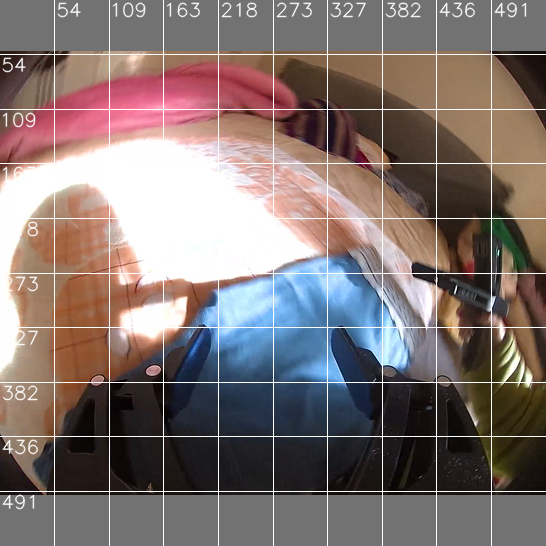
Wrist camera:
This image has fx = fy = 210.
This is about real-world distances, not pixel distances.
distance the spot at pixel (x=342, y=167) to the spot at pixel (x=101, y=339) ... 90.9 cm
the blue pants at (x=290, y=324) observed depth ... 22.0 cm
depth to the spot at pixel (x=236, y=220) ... 30.7 cm
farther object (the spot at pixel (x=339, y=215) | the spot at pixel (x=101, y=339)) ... The spot at pixel (x=339, y=215)
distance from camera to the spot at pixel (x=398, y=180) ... 99.1 cm
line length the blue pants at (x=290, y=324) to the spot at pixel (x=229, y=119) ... 93.8 cm
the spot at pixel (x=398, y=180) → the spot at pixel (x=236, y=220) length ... 116.9 cm
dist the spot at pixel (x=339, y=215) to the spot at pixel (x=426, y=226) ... 69.2 cm
